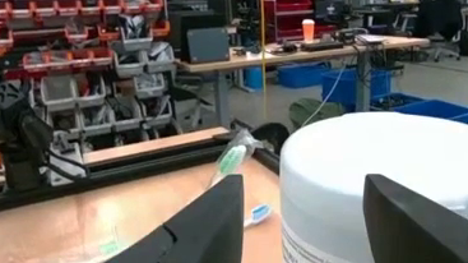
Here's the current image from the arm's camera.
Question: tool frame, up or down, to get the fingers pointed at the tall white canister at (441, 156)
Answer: down

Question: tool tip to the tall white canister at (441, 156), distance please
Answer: 96 mm

